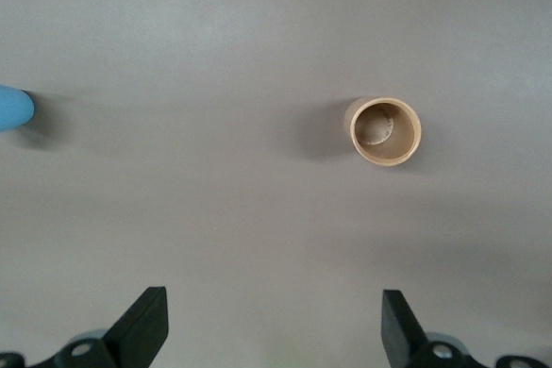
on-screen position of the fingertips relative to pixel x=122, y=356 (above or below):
Above.
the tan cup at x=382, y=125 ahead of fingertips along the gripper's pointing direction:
38.7 centimeters.
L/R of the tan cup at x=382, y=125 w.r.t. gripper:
Right.
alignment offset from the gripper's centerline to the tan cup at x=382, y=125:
Right: 13.3 centimeters, then up: 7.3 centimeters.
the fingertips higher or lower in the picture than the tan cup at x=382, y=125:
Lower.
